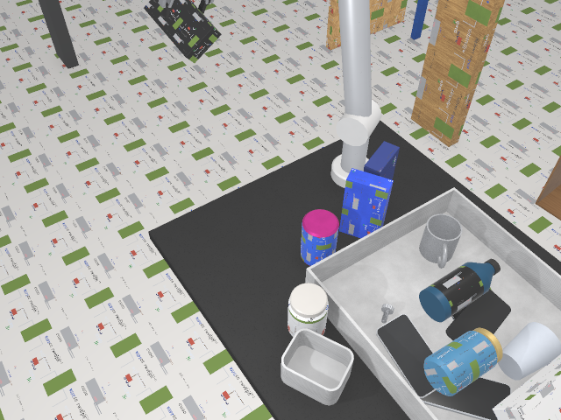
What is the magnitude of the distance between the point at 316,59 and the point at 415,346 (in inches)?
80.91

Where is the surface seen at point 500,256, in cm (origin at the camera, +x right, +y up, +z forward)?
(47.0, -10.0, 116.3)

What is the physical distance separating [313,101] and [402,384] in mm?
1812

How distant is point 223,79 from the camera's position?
8.696 ft

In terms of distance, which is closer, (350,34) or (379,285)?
(350,34)

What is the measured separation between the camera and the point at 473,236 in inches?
47.45

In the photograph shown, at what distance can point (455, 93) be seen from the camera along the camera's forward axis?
216.3 cm

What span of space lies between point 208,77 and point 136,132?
0.498 metres

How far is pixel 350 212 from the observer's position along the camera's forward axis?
1157 mm

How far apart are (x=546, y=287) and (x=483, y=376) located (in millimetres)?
241

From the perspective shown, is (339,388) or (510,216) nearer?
(339,388)

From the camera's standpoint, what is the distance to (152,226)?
6.665ft

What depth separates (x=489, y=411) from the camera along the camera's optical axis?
93.8cm

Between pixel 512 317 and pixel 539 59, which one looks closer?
pixel 512 317

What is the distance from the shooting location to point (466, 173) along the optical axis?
87.68 inches

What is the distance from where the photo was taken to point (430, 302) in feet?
3.277

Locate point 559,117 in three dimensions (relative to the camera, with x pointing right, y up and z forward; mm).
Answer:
(1264, 419, 2471)
